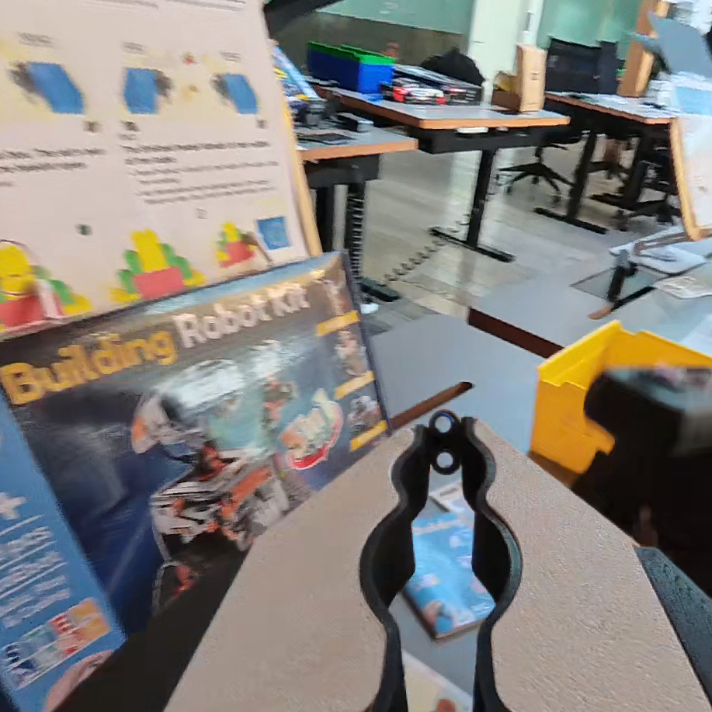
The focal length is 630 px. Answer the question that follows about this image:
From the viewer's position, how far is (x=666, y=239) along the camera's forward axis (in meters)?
1.398

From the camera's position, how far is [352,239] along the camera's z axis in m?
2.488

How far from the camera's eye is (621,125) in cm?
454.1

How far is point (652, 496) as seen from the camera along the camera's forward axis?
285 millimetres

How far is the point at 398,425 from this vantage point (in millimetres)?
712

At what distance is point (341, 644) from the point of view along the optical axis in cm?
7.5

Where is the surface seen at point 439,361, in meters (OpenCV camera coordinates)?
(0.122, 0.015, 0.860)

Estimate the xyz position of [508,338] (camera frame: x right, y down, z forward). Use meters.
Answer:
(0.261, -0.021, 1.026)

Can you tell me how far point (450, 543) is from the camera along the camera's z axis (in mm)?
530

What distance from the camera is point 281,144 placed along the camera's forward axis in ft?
1.797

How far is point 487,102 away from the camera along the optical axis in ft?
10.821
